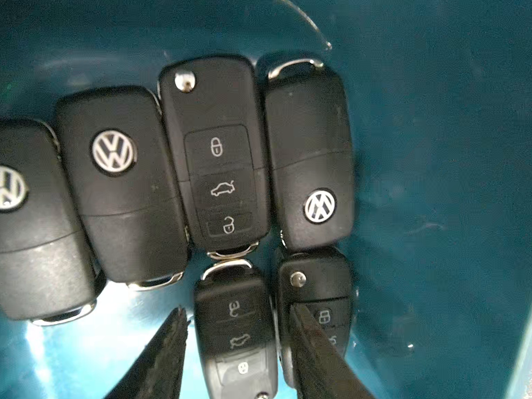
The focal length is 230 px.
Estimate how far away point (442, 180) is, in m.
0.07
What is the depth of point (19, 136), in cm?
6.6
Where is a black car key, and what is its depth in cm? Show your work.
Pixel: (235, 326)
Edge pixels: (197, 339), (273, 329)
Size in the image = sqrt((273 - 197)**2 + (339 - 329)**2) = 77 px
Actual size ~ 3.1 cm
Depth = focal length * actual size / size in the image = 230 * 3.1 / 77 = 9.3 cm
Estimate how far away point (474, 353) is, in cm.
6.6
